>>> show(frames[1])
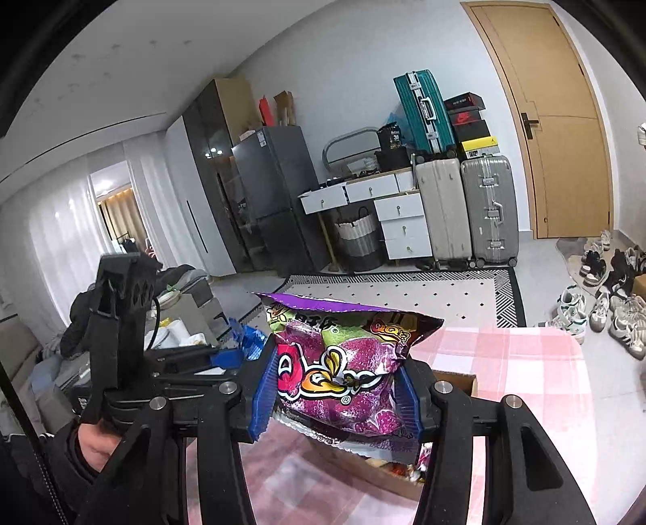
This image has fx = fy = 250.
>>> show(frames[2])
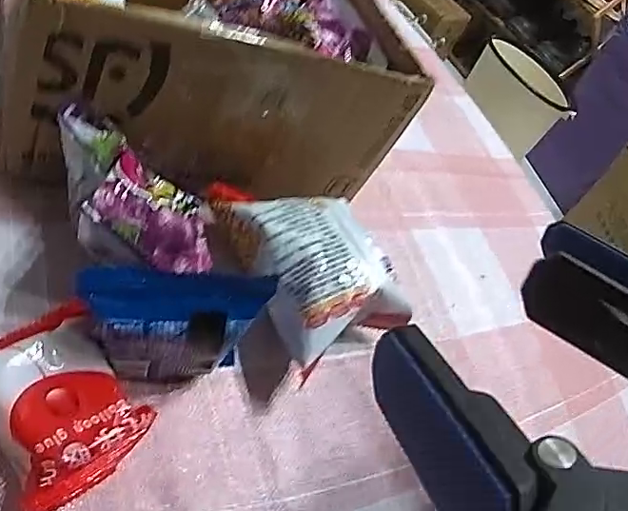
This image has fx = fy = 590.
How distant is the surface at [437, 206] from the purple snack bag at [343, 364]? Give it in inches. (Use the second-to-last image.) about 92.1 inches
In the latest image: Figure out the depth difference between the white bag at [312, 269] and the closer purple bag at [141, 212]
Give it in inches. about 1.7 inches
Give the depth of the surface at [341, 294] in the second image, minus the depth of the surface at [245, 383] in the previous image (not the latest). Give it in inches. 8.7 inches
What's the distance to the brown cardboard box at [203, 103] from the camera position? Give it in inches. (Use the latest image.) about 11.6 inches
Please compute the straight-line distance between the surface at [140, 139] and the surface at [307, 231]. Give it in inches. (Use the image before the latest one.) about 133.7 inches
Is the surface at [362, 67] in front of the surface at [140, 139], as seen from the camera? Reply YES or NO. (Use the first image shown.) YES
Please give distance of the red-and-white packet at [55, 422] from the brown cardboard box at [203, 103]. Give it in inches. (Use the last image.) about 6.9 inches
